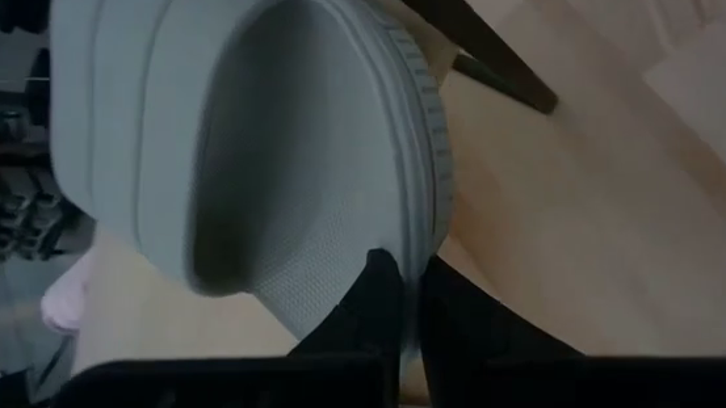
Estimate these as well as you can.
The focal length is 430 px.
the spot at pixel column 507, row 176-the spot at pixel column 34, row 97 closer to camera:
The spot at pixel column 507, row 176
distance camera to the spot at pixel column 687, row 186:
211 millimeters
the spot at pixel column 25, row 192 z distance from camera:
2560 millimeters
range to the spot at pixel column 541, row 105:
238 millimeters
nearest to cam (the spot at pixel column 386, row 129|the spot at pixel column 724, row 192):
The spot at pixel column 386, row 129
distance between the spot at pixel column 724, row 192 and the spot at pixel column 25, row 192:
3231 millimeters
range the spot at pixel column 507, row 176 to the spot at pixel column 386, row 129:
187 millimeters
